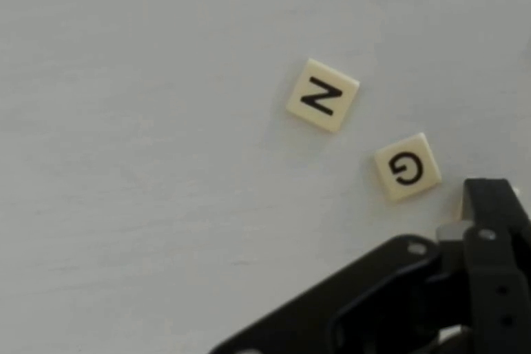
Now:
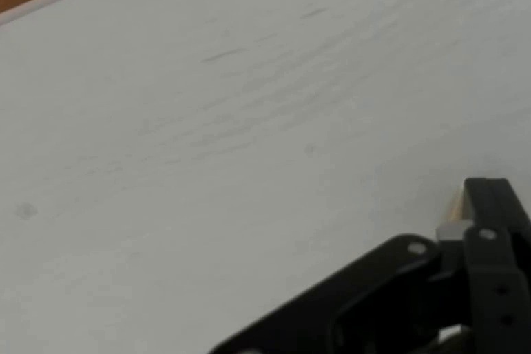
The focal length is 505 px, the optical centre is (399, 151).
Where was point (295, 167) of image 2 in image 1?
[126, 13]
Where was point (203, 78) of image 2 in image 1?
out of view
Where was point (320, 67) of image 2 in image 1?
out of view
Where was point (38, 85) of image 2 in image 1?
out of view
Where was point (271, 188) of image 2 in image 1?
[94, 34]
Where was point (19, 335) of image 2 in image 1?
out of view
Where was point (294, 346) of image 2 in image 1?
on the gripper
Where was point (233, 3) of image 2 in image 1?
out of view
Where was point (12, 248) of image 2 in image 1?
out of view
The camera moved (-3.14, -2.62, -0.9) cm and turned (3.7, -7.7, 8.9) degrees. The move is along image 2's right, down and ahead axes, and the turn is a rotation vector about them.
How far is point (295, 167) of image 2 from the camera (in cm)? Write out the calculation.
Same point in image 1: (126, 13)
Lens distortion: small
Corrected for the turn = (126, 13) rotated by (-3.7, 7.7, -8.9) degrees = (197, 90)
Parallax in x = 197 − 295 = -98 px
Pixels from centre = 197 − 399 = -202 px
Depth = (focal length × move right − pixels from centre × move ahead) ÷ parallax = (505 × (-3.14) − (-202) × (-0.9)) ÷ (-98) = (-1585.7 − 181.8) ÷ (-98) = -1767.5 ÷ (-98) = 18.0 cm
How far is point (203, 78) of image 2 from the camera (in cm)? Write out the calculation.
Same point in image 1: out of view, so can't triangulate
Depth ≈ 17.8 cm
